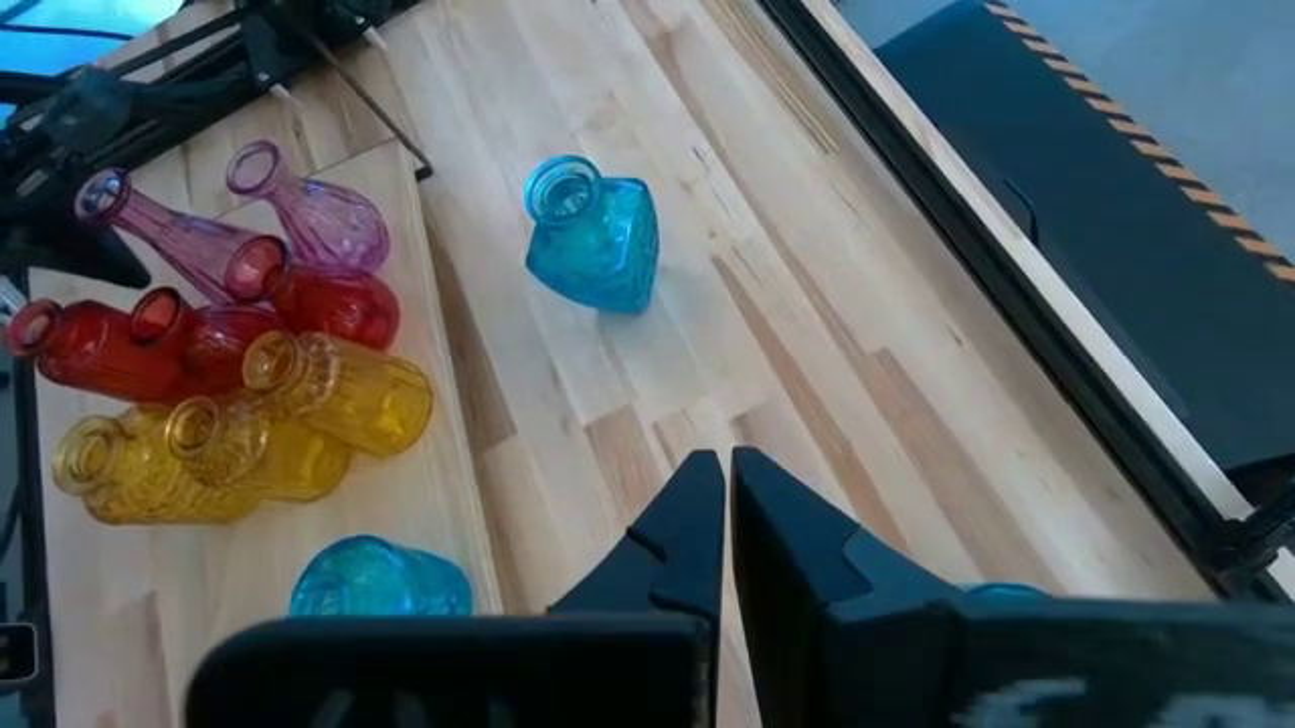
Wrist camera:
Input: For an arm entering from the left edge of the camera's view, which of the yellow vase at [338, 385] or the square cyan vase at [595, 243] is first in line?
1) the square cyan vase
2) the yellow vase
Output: 2)
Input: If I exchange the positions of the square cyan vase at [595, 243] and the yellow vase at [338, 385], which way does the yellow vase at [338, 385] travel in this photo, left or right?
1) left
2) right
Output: 2)
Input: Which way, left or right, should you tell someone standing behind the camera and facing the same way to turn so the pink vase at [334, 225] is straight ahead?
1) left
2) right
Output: 1)
